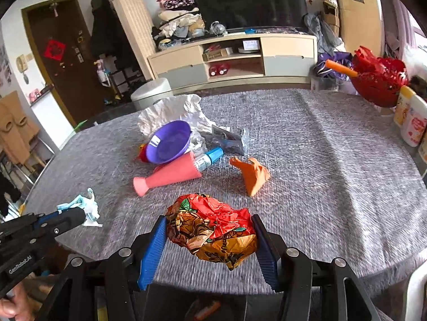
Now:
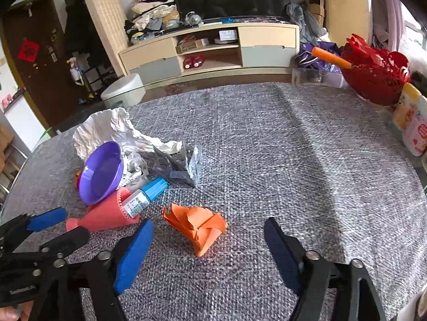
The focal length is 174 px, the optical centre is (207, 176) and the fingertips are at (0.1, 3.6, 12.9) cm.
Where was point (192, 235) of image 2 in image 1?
[255, 174]
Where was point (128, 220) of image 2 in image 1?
[197, 173]
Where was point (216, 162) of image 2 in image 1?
[257, 141]
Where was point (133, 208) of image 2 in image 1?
[200, 165]
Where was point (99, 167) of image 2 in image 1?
[165, 140]
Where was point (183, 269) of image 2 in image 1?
[239, 206]
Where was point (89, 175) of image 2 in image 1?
[157, 145]
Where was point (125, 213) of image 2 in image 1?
[196, 168]
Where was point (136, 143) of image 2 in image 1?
[197, 124]
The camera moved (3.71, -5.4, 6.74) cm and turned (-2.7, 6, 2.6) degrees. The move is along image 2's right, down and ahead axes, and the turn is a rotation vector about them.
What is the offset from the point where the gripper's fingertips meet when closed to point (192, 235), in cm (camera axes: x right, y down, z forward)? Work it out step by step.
Same point in image 1: (255, 174)
Lens distortion: small
Corrected for the turn = (255, 174) rotated by (2.7, -6, -2.6) degrees = (236, 164)
Parallax in y = 164 - 235 = -71 px
Pixels from centre = 164 - 176 = -12 px
Depth = (focal length · move down - pixels from centre · move ahead) / parallax = (174 · (-5.4) - (-12) · 6.74) / (-71) = (-939.6 - (-80.88)) / (-71) = -858.72 / (-71) = 12.1 cm
Right of the camera ≈ -1.1 cm
Down from the camera ≈ 4.3 cm
From the fingertips = (right, down, depth) - fingertips = (-1.1, 4.3, 12.1) - (0.1, 3.6, 12.9) = (-1.2, 0.7, -0.8) cm
Is that point where the fingertips would close? yes
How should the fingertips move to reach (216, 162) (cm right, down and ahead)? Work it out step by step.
Same point in image 1: (257, 141)
Lens distortion: too large to triangulate
Depth by eye ≈ 19.2 cm
Right of the camera = (x - centre x) · depth / focal length = (216 - 207) · 19.2 / 174 = 1.0 cm
Down from the camera = (y - centre y) · depth / focal length = (162 - 176) · 19.2 / 174 = -1.5 cm
From the fingertips = (right, down, depth) - fingertips = (1.0, -1.5, 19.2) - (0.1, 3.6, 12.9) = (0.9, -5.1, 6.3) cm
Is that point where the fingertips would close? no
